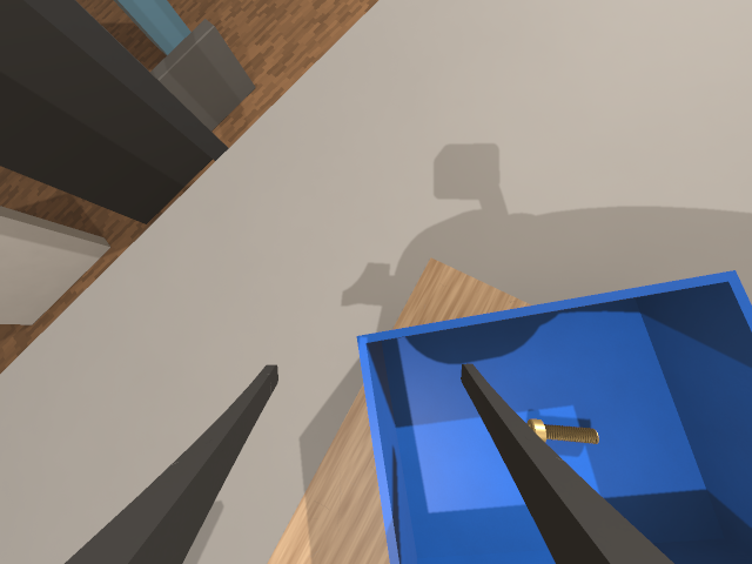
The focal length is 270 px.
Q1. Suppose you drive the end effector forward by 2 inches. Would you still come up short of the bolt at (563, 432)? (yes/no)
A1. no

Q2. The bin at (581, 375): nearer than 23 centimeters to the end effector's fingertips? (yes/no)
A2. yes

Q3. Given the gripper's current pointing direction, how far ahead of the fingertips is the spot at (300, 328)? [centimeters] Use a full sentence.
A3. The approach-axis offset between the TCP and the spot at (300, 328) is 8.4 centimeters.

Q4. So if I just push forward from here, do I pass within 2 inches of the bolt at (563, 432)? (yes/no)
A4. no

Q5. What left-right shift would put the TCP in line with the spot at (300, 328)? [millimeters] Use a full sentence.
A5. To line the gripper up with the spot at (300, 328), it needs to move 53 millimeters to the left.

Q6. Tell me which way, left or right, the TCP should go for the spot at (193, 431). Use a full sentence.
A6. In this image, the spot at (193, 431) sits on the gripper's left.

